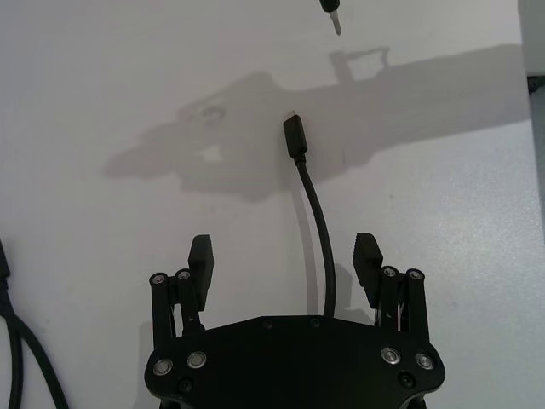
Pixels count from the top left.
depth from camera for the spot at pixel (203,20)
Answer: The spot at pixel (203,20) sits about 12 inches away.
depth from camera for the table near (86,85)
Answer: The table near (86,85) sits about 12 inches away.
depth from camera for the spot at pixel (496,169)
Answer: The spot at pixel (496,169) sits about 9 inches away.
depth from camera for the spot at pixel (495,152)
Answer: The spot at pixel (495,152) sits about 9 inches away.
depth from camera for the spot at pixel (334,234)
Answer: The spot at pixel (334,234) sits about 9 inches away.
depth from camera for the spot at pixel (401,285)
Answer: The spot at pixel (401,285) sits about 6 inches away.
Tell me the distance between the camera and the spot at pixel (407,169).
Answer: That's 9 inches.
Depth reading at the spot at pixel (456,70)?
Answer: 10 inches from the camera.
